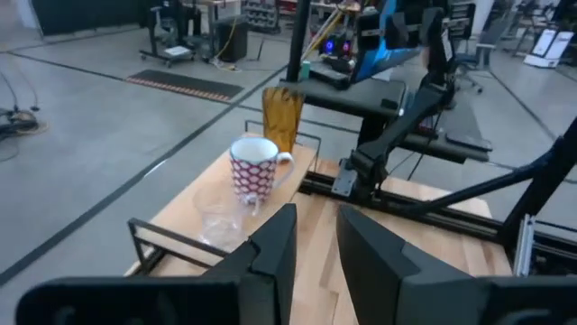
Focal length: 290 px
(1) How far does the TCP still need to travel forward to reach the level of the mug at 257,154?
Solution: roughly 38.5 centimeters
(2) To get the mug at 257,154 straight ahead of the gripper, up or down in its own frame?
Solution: down
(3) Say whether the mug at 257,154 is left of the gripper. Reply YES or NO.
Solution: YES
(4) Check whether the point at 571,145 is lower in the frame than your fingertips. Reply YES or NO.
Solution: NO
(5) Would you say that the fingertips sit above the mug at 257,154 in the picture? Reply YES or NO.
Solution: NO
